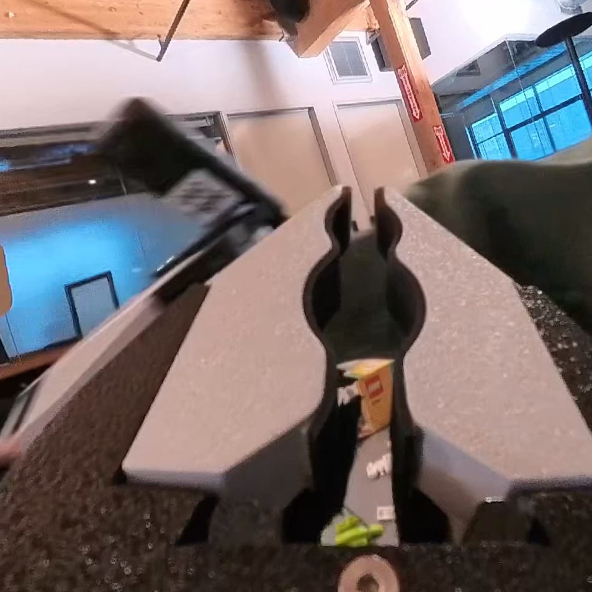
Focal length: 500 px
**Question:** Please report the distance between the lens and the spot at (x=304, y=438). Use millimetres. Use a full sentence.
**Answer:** The range from the camera to the spot at (x=304, y=438) is 72 mm.

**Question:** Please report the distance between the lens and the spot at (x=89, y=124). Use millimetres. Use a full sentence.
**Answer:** The range from the camera to the spot at (x=89, y=124) is 3918 mm.

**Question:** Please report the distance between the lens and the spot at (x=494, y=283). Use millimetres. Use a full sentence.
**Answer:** The range from the camera to the spot at (x=494, y=283) is 92 mm.

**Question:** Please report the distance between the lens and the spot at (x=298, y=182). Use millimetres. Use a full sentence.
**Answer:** The range from the camera to the spot at (x=298, y=182) is 4688 mm.

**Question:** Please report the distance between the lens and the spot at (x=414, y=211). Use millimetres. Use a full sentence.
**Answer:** The range from the camera to the spot at (x=414, y=211) is 115 mm.

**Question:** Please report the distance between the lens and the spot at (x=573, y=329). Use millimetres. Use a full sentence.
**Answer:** The range from the camera to the spot at (x=573, y=329) is 81 mm.

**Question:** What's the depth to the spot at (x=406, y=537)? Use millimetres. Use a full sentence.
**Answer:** Along the camera's viewing axis, the spot at (x=406, y=537) is 326 mm out.

